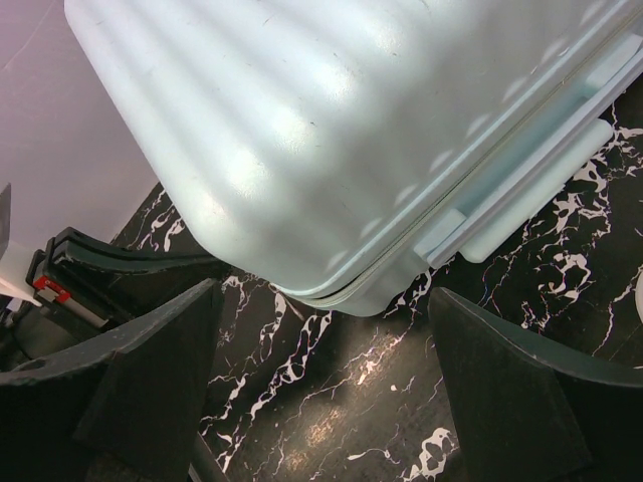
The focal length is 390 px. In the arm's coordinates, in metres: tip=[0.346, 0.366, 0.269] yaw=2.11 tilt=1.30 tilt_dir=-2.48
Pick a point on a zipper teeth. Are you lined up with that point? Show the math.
Zipper teeth: pixel (336, 298)
Going straight down, the gripper lands at: (443, 363)
Gap right in the image ≈ -0.050 m
Gap up in the image ≈ 0.037 m
Image right, in the arm's axes = (cos(yaw), sin(yaw)) = (cos(2.11), sin(2.11)) = (-0.513, 0.858)
Image up, in the arm's axes = (-sin(yaw), cos(yaw)) = (-0.858, -0.513)
Move = gap right × image right + gap up × image up = -0.050 × (-0.513, 0.858) + 0.037 × (-0.858, -0.513) = (-0.006, -0.062) m
New position = tip + move = (0.346, 0.366) + (-0.006, -0.062) = (0.340, 0.304) m
Length of the move = √((-0.006)² + (-0.062)²) = 0.062 m
Lined up (within 0.02 m)? 0.062 ≥ 0.02, so no
